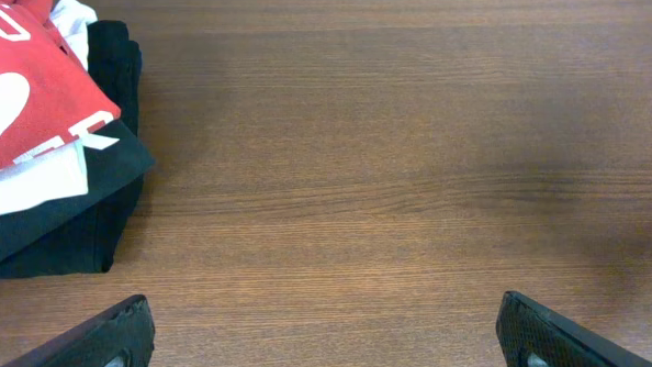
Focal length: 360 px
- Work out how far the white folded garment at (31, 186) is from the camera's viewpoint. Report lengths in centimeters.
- Estimated at 26.6cm.
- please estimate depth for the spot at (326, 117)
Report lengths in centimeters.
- About 42.0cm.
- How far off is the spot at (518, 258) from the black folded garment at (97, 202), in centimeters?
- Around 38.8cm.
